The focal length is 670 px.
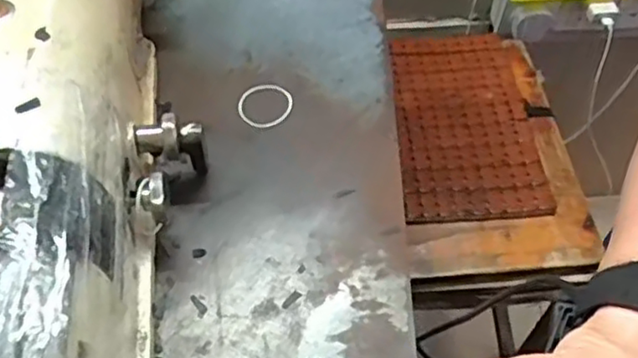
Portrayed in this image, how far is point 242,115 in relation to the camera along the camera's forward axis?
21.82 inches

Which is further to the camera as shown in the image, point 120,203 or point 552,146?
point 552,146

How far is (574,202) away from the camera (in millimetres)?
720

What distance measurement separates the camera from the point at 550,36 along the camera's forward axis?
94.3cm

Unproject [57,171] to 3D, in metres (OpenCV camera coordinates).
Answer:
(-0.144, -0.004, 0.368)

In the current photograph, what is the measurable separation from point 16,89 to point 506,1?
67.1 centimetres

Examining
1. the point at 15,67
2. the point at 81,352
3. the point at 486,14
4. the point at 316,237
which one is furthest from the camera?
the point at 486,14

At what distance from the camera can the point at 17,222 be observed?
33.9 cm

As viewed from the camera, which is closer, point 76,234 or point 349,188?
point 76,234

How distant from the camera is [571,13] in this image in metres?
0.885

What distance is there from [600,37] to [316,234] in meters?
0.663

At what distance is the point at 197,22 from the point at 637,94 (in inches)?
28.82

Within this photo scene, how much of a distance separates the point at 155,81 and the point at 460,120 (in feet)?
1.214

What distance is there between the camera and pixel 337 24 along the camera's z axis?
621 mm

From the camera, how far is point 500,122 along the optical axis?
0.771 metres

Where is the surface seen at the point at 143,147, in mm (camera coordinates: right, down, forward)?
(-126, -22, 480)

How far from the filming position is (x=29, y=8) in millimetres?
426

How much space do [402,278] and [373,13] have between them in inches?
10.69

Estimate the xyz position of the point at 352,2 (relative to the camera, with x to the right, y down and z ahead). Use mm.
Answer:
(32, -167, 633)

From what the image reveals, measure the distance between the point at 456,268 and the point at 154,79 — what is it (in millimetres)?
353

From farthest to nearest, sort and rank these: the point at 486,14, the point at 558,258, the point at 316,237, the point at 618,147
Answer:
the point at 618,147 → the point at 486,14 → the point at 558,258 → the point at 316,237

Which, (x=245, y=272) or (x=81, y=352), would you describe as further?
(x=245, y=272)

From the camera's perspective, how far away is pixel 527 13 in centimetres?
87.3
